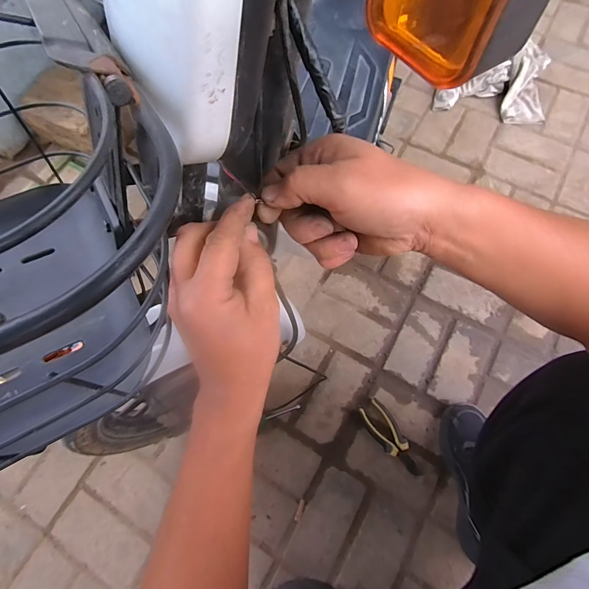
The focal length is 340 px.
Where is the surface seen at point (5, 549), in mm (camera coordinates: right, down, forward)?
(-538, 474, 635)

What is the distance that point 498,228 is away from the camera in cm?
22.2

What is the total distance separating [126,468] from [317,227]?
0.70 metres

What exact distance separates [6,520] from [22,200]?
2.207 feet

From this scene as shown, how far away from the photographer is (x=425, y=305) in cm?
77.6

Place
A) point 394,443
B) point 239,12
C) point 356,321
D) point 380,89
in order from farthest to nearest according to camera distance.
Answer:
1. point 356,321
2. point 394,443
3. point 380,89
4. point 239,12

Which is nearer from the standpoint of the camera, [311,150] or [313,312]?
[311,150]

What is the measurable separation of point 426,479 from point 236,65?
0.72 m

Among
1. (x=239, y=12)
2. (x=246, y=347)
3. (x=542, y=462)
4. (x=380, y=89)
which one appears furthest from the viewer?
(x=380, y=89)

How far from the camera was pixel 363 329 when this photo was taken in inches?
29.78

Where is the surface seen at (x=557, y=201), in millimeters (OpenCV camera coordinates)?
(646, -228, 840)

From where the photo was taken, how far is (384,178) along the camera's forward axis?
200 mm

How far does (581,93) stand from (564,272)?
1073 millimetres

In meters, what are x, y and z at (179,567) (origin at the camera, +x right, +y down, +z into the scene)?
(-0.073, 0.174, 0.217)

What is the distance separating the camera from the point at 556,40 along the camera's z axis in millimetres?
1007

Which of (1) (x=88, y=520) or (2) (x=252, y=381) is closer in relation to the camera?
(2) (x=252, y=381)

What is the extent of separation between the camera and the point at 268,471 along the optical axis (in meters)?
0.67

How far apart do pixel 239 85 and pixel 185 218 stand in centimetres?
11.6

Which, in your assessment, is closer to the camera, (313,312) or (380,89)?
(380,89)

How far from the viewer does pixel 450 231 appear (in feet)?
0.72

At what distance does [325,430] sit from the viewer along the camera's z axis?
68.9 centimetres

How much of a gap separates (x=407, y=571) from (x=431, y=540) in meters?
0.07

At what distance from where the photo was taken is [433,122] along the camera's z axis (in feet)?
3.08
